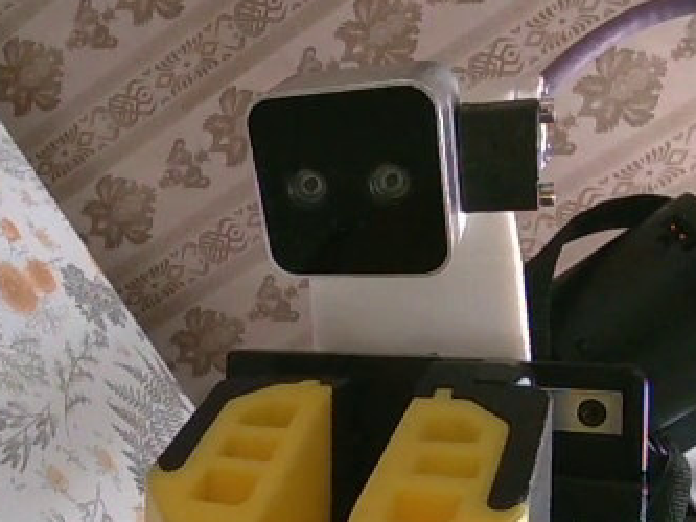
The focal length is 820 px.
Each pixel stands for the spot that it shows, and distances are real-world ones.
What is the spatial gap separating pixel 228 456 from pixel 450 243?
0.07 meters

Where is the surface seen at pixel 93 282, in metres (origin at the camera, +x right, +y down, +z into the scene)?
(-0.205, 0.018, 0.638)

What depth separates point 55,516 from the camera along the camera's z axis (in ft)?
1.43

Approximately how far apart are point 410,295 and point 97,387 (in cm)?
42.3

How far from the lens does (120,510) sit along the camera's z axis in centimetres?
49.8

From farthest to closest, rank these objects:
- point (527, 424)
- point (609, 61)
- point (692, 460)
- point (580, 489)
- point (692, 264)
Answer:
point (609, 61), point (692, 460), point (692, 264), point (580, 489), point (527, 424)

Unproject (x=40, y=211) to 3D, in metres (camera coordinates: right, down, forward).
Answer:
(-0.242, -0.039, 0.626)

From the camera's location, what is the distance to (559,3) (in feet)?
2.18

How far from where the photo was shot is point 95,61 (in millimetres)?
693

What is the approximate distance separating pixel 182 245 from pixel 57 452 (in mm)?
280

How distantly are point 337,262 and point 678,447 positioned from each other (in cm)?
14.8

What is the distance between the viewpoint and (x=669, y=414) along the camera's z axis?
9.32 inches

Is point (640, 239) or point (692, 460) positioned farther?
point (692, 460)

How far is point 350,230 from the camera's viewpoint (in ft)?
0.59

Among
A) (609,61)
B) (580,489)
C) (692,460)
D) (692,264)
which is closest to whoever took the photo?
(580,489)

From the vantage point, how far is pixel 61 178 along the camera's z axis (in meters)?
0.71

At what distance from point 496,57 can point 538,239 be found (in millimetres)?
149

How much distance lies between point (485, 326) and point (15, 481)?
33.7cm

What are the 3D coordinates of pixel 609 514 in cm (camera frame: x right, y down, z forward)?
(5.4, 5.3, 17.0)

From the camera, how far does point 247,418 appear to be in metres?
0.16

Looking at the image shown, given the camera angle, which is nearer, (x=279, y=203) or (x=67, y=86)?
(x=279, y=203)

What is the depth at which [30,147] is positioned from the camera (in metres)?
0.71

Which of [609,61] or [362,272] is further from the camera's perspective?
[609,61]
